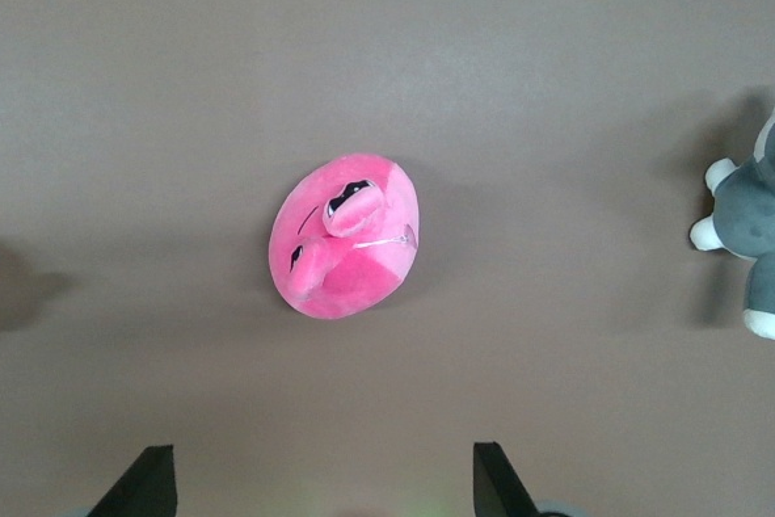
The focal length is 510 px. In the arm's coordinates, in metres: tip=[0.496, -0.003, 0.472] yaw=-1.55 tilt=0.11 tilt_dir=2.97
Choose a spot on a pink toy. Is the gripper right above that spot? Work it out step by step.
Pink toy: pixel (344, 235)
Spot straight below the gripper: (350, 252)
Gap right in the picture ≈ -0.006 m
Gap up in the picture ≈ 0.020 m
Picture right, in the arm's axes = (cos(yaw), sin(yaw)) = (cos(-1.55), sin(-1.55)) = (0.021, -1.000)
Picture up, in the arm's axes = (-sin(yaw), cos(yaw)) = (1.000, 0.021)
Move = gap right * picture right + gap up * picture up = -0.006 * (0.021, -1.000) + 0.020 * (1.000, 0.021) = (0.020, 0.006) m
New position = tip + move = (0.496, -0.003) + (0.020, 0.006) = (0.516, 0.003) m
Distance to move = sqrt(0.020^2 + 0.006^2) = 0.021 m
Lined up (within 0.02 m)? 0.021 >= 0.02, so no
